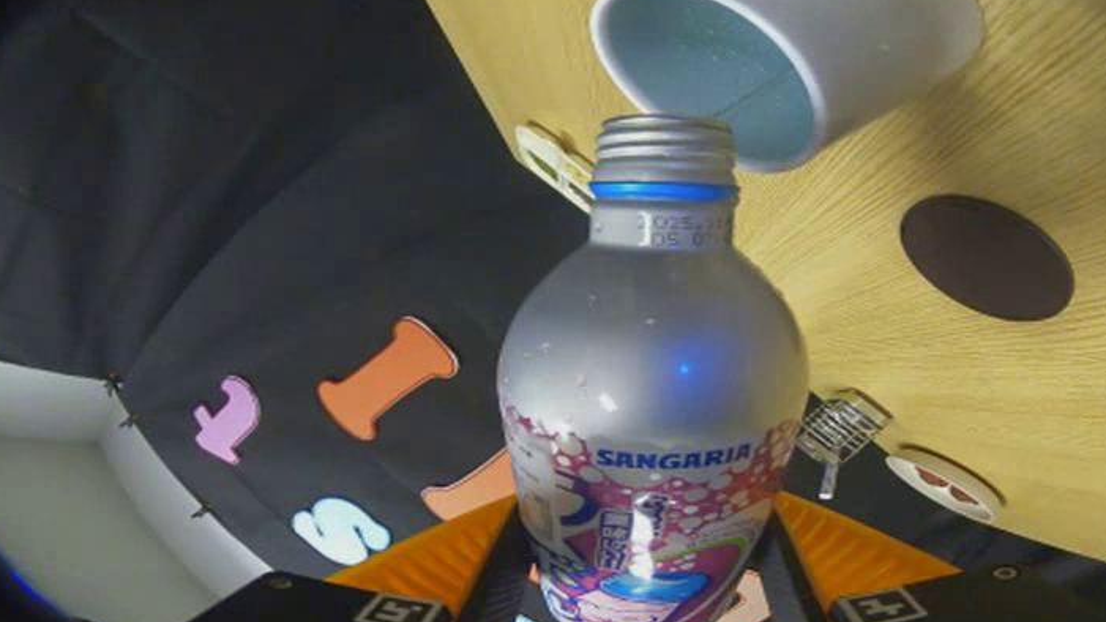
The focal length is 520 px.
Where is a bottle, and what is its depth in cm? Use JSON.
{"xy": [650, 351], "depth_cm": 8.1}
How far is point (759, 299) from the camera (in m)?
0.090
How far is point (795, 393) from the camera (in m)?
0.091
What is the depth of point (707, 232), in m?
0.087
